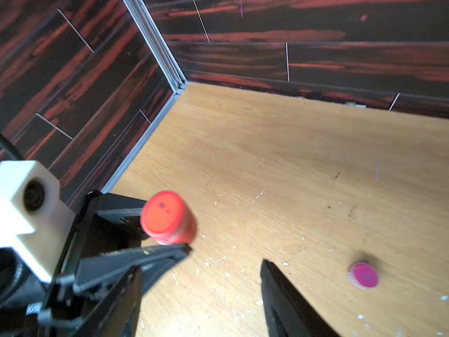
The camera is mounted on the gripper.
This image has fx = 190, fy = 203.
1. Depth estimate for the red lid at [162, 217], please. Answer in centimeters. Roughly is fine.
Approx. 13 centimeters.
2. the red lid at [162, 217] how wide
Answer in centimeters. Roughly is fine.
Approx. 3 centimeters.
